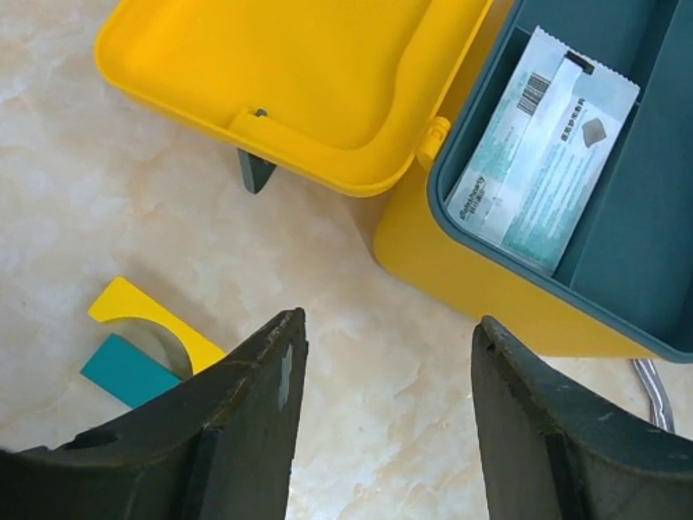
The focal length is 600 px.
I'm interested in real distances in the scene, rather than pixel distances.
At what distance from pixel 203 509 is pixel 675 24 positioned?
35.9cm

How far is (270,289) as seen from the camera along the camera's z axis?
0.358m

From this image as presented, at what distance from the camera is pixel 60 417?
326 millimetres

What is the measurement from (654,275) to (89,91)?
1.080ft

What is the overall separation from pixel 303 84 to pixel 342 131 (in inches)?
1.34

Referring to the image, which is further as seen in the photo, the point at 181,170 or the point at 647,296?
the point at 181,170

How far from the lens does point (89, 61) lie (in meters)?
0.360

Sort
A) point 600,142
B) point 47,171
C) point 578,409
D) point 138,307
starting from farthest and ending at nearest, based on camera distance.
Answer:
point 47,171 > point 138,307 > point 600,142 > point 578,409

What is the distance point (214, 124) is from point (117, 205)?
101 mm

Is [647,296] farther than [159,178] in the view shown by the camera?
No

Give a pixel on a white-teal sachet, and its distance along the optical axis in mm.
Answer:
(546, 149), 275 mm

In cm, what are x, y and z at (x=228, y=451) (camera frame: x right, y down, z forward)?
(-1.5, 2.5, 8.1)

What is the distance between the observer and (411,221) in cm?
27.8

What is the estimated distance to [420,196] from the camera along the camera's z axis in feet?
0.855

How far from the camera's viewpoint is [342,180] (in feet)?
0.869

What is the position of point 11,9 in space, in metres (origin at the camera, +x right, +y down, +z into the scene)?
(-0.194, -0.146, 0.356)

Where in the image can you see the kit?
(479, 295)

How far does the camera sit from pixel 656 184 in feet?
0.983

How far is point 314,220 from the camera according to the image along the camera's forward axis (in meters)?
0.371
